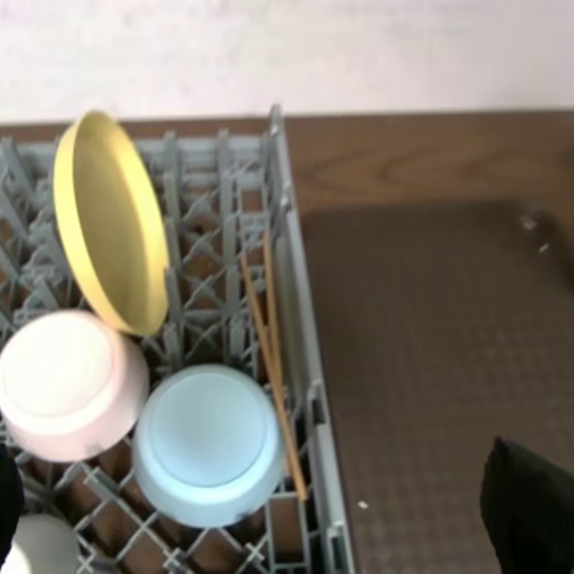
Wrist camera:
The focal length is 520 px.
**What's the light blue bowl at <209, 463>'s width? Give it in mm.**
102 millimetres

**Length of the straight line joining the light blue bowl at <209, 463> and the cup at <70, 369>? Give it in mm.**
124 millimetres

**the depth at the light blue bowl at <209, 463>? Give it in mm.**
349 millimetres

